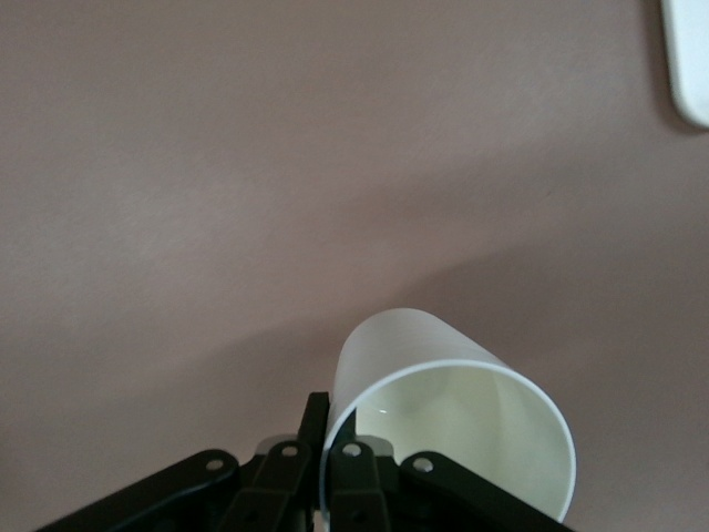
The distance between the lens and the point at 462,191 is 0.30 m.
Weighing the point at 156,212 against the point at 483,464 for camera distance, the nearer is the point at 483,464.
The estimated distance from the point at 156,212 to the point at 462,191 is 0.21 m.
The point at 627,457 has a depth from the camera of 0.34 m.
